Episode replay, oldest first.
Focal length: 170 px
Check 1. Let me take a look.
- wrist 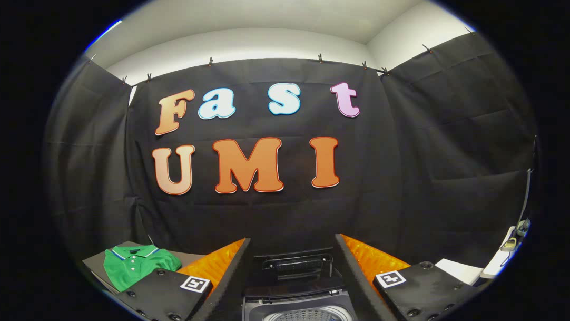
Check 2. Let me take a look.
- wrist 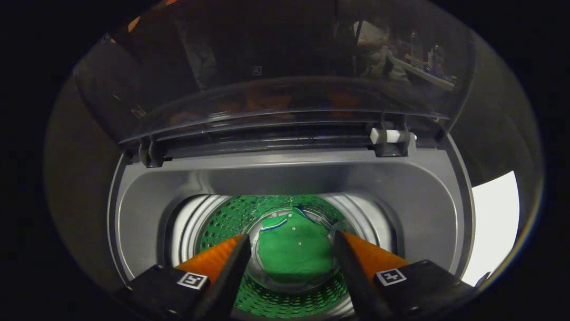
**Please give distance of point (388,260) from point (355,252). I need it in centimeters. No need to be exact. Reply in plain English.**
The distance of point (388,260) from point (355,252) is about 3 centimetres.

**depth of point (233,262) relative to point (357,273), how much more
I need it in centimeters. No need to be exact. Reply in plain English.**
In this image, point (233,262) is behind point (357,273) by roughly 2 centimetres.

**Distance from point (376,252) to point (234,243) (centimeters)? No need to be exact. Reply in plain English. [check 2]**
The estimated distance from point (376,252) to point (234,243) is 12 centimetres.

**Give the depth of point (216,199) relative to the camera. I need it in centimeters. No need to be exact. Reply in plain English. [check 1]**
The distance between the camera and point (216,199) comes out to 90 centimetres.

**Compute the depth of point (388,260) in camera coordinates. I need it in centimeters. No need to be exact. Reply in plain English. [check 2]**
Point (388,260) sits 8 centimetres from the camera.

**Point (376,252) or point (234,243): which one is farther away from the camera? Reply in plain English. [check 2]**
Of point (376,252) and point (234,243), the one farther from the camera is point (234,243).

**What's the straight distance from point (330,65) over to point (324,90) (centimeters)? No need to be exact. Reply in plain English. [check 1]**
The distance from point (330,65) to point (324,90) is 34 centimetres.

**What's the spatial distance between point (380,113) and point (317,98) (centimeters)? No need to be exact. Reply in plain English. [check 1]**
Measured in 3D, the distance from point (380,113) to point (317,98) is 50 centimetres.

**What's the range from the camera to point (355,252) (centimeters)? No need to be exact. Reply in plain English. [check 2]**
Looking through the camera, point (355,252) is about 10 centimetres away.

